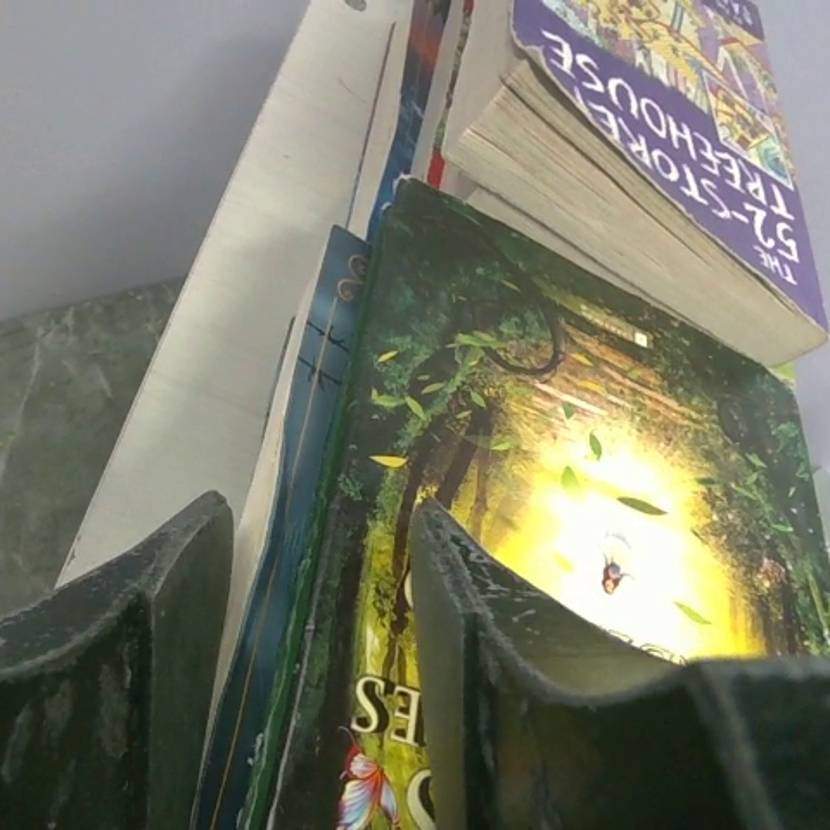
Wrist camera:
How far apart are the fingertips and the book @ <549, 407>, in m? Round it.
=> 0.06
